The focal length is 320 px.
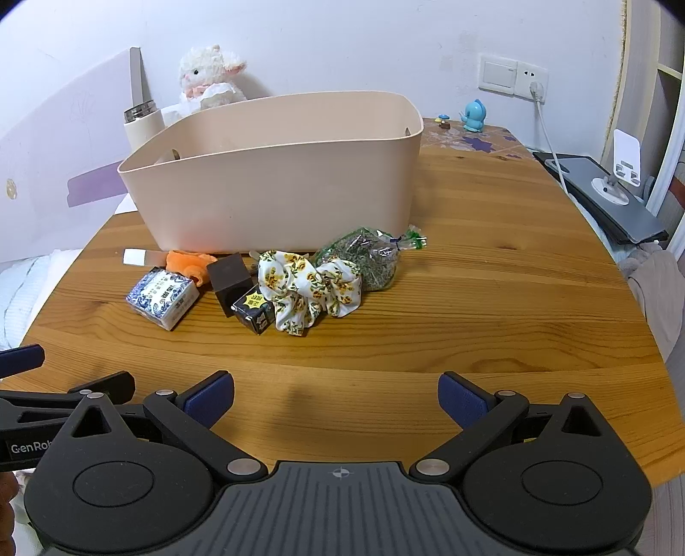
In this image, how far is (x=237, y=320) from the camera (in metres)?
0.261

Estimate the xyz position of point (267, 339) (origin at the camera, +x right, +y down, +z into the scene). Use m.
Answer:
(-0.060, 0.032, 0.247)

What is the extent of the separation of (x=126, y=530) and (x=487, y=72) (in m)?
0.806

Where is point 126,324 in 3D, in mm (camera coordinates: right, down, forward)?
(-214, 25, 265)

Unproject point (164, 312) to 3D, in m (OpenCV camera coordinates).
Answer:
(-0.153, 0.012, 0.243)

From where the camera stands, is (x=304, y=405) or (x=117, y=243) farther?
(x=117, y=243)

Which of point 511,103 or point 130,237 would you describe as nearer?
point 130,237

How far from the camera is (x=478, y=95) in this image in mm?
567

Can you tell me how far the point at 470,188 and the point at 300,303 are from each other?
303 millimetres

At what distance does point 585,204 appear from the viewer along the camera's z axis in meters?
0.478

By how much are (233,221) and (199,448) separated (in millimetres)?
244

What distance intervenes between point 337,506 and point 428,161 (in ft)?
1.631

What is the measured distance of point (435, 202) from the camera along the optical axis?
1.211 ft

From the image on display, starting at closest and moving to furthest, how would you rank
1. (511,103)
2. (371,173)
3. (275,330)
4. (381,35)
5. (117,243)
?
(371,173)
(275,330)
(117,243)
(381,35)
(511,103)

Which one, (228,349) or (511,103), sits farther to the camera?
(511,103)

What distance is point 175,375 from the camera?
22.7 centimetres

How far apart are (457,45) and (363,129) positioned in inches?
15.69

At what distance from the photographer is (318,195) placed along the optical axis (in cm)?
24.7

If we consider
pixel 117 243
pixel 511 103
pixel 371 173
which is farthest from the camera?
pixel 511 103

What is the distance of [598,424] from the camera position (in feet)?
0.206

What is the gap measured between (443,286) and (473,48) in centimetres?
59.9

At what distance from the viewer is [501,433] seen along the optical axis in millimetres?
68

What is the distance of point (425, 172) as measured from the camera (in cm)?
42.8
